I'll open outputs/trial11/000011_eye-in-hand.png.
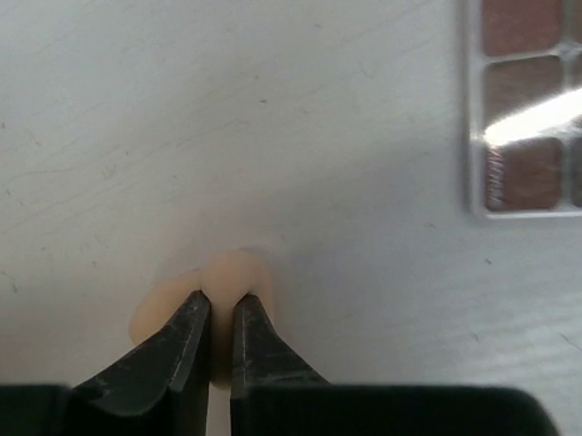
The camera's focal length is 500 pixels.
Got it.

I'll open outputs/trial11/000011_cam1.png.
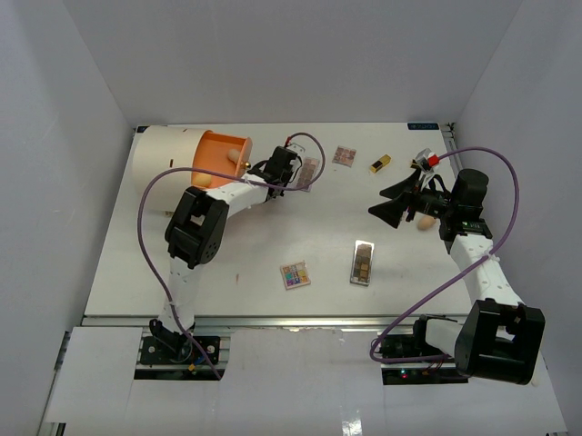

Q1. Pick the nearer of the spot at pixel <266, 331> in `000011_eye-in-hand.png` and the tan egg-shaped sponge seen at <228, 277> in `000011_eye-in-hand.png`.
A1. the spot at pixel <266, 331> in `000011_eye-in-hand.png`

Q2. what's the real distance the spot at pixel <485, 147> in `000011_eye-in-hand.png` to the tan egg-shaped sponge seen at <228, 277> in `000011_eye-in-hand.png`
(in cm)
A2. about 8.2cm

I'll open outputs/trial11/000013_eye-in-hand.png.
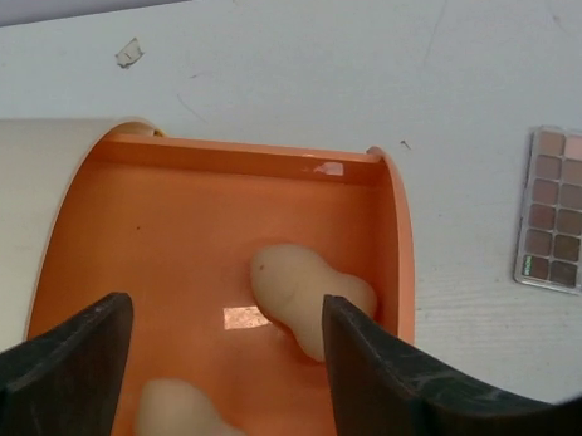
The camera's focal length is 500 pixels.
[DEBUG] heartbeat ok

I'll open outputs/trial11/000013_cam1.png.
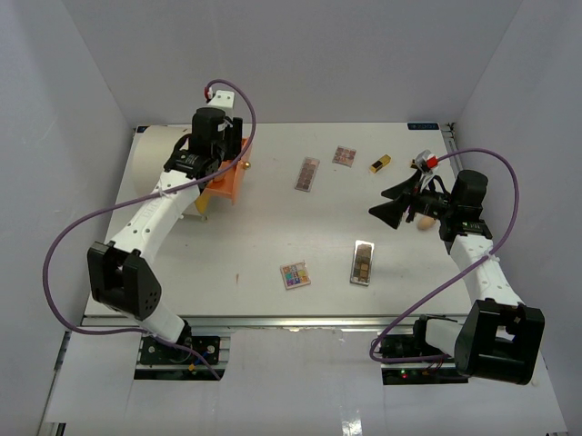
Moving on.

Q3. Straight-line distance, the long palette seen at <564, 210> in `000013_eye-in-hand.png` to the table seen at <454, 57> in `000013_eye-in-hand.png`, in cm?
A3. about 15.8cm

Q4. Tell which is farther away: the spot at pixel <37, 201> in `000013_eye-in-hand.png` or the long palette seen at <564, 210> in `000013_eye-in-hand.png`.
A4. the long palette seen at <564, 210> in `000013_eye-in-hand.png`

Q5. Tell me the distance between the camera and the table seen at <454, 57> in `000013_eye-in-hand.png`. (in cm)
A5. about 45.0cm

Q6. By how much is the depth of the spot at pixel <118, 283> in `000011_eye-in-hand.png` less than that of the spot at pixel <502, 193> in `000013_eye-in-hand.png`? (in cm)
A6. 23.5cm

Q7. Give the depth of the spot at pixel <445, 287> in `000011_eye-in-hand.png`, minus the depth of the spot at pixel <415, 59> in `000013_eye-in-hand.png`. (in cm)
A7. -30.1cm

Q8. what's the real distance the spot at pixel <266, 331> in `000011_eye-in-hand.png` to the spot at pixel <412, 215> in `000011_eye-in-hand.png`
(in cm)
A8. about 6.4cm

